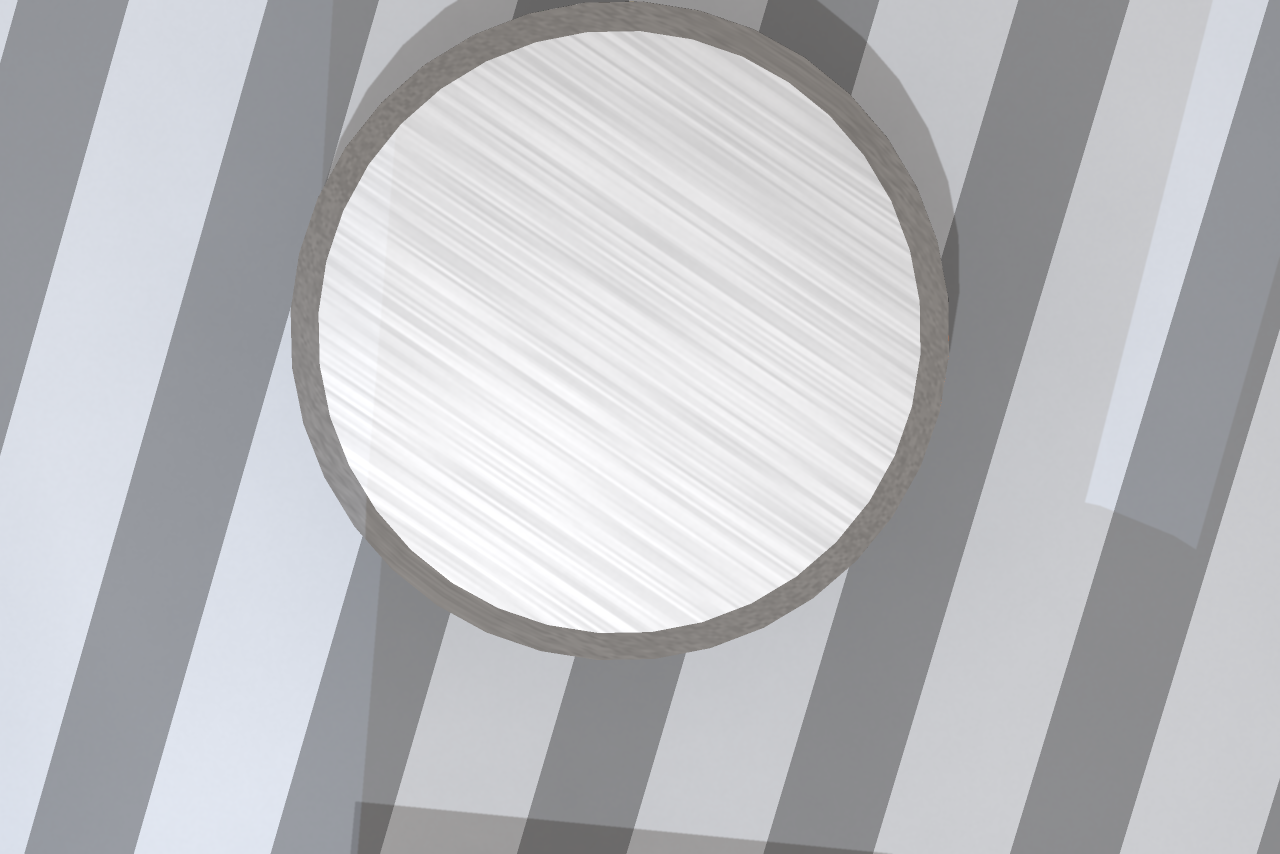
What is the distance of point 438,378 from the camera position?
416 mm

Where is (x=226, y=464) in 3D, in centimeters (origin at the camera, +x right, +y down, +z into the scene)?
(-5.7, 0.5, 45.2)

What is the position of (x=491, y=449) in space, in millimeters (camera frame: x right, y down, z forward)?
(-19, 3, 417)

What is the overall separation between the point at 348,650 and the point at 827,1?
0.112m

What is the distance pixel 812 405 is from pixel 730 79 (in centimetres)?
4.3

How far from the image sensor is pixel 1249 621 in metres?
0.453

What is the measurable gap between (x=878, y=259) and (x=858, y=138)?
16mm

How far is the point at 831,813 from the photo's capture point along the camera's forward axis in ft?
1.492

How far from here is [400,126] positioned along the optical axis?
415 millimetres

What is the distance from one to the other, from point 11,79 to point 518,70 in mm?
79

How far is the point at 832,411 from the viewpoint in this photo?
1.367 feet

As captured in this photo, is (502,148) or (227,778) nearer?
(502,148)

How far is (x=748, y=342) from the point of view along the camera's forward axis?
0.416m

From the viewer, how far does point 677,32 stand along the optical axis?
0.414 metres

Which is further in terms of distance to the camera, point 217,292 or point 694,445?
point 217,292

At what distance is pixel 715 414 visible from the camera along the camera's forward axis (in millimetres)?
417

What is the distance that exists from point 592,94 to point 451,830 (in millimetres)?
109

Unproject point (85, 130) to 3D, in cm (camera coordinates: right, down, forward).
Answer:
(-7.6, -4.1, 45.0)

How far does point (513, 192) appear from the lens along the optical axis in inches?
16.34

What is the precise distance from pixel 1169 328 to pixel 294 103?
0.125 metres
